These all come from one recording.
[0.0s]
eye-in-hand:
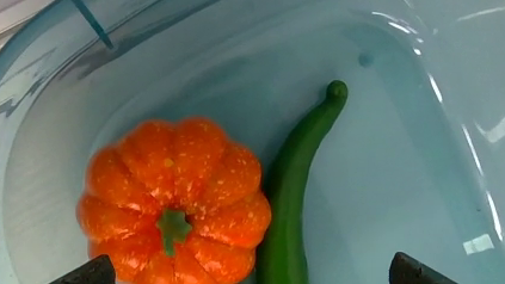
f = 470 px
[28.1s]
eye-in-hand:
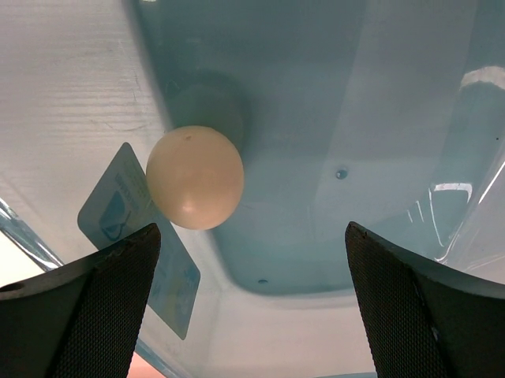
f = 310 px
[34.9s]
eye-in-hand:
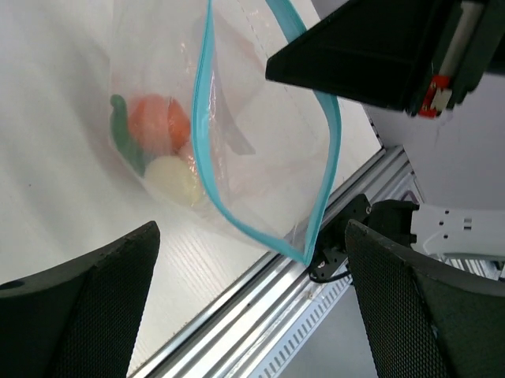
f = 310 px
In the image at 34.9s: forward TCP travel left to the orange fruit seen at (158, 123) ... 23.3 centimetres
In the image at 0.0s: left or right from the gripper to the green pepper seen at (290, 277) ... Right
